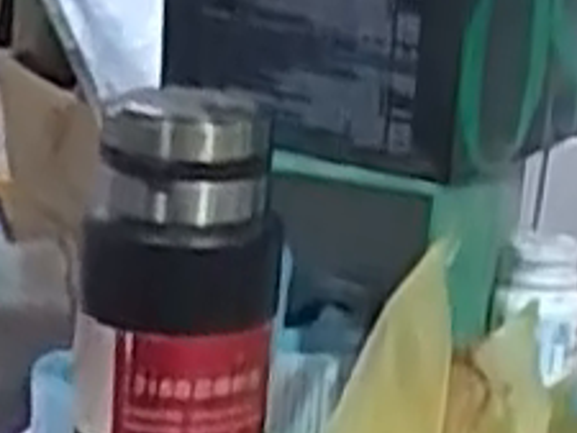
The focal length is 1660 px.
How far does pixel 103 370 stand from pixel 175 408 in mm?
34

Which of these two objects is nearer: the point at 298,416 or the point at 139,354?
the point at 139,354

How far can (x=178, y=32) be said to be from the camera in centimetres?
81.2

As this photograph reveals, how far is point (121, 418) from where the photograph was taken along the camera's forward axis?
0.666 metres

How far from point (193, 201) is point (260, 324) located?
0.203ft

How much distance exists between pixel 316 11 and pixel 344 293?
0.176m

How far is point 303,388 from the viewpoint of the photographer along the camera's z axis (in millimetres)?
839

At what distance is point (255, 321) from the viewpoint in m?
0.679

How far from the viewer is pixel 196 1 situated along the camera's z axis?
793 mm

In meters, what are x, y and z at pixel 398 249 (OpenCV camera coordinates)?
(0.054, 0.016, 0.808)

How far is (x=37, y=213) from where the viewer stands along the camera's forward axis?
1.826 metres

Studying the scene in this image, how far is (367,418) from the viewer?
2.262 feet

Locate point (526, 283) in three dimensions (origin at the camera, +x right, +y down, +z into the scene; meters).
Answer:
(0.123, 0.034, 0.855)

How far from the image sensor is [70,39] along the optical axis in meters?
1.486

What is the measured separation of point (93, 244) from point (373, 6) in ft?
0.561

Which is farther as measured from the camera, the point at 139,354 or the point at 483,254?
the point at 483,254

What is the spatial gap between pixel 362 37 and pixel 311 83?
52mm

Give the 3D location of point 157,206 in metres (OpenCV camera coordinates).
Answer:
(-0.051, -0.004, 0.650)

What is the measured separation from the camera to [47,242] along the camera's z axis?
5.990 feet
